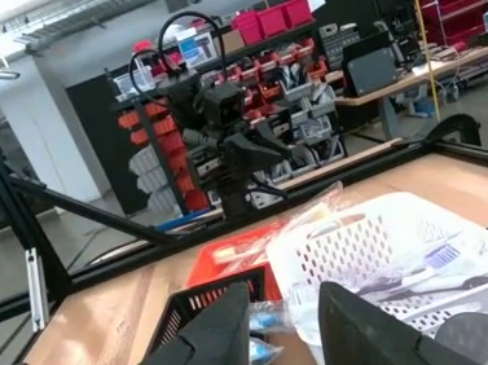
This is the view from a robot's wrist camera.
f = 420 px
up/down in my cam frame to face the black bin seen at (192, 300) down
My fingers vs the black bin: how far apart, left to right? Answer in cm. left: 6.6
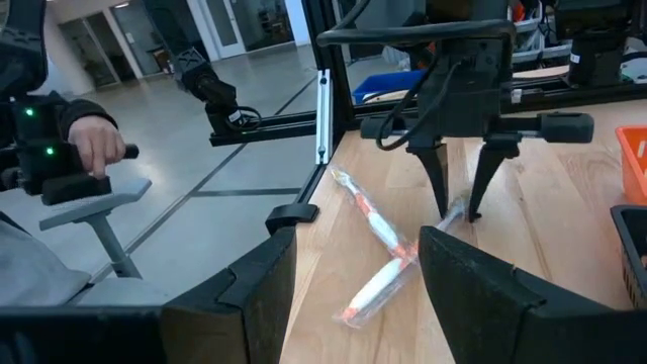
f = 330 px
My fingers vs the orange bin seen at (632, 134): how far apart, left to right? Answer in cm. right: 24.6
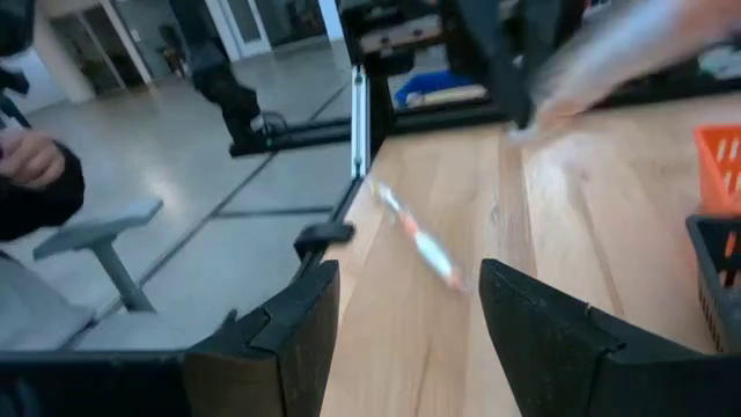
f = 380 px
My fingers vs the toothbrush: how far apart, left to right? Answer in cm. right: 3.7
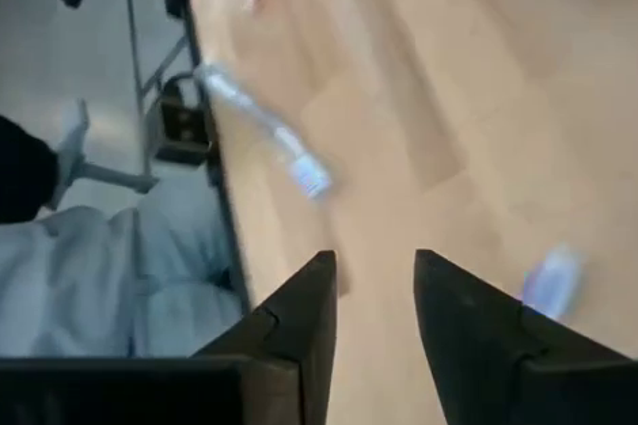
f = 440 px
My fingers vs the toothbrush seen at (308, 171): how far apart, left to right? Answer in cm. left: 2.5
